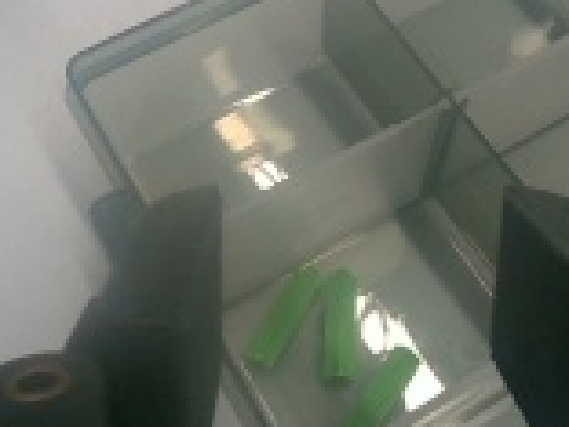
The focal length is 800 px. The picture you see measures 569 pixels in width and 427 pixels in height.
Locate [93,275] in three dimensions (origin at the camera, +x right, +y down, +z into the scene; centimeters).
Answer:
(-4.5, 1.5, 18.8)

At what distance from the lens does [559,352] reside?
0.266 feet

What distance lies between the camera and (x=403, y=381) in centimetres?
17.4

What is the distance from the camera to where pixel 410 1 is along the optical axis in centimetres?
21.5

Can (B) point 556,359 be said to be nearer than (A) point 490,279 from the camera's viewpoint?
Yes

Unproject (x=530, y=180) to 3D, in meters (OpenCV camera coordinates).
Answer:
(0.060, -0.008, 0.194)

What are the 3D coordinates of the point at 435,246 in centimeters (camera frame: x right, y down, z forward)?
(3.6, 0.8, 18.7)

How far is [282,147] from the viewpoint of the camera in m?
0.201

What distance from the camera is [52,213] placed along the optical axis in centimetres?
19.6

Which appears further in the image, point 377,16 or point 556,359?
point 377,16

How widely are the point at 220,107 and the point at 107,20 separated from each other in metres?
0.046

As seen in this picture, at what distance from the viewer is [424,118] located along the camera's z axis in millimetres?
157

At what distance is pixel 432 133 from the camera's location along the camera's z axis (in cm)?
16.3

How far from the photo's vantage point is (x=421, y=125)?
158 millimetres

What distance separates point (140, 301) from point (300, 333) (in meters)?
0.103

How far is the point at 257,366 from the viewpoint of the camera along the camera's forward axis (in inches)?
6.90

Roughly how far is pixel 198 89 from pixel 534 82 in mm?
77

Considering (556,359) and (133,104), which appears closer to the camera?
(556,359)

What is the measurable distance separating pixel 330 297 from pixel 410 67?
55mm

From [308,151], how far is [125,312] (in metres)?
0.128
